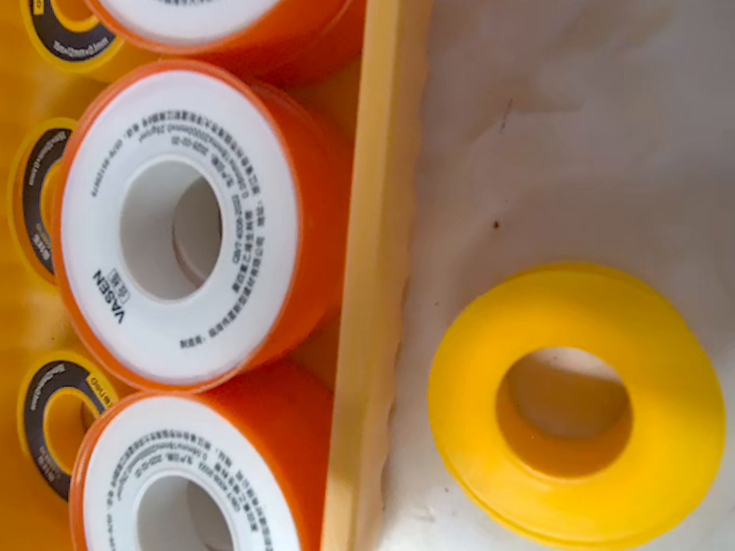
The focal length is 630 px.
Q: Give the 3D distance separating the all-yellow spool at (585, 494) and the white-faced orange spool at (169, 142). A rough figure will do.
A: about 5 inches
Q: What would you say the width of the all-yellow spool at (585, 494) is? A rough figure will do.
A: about 2 inches
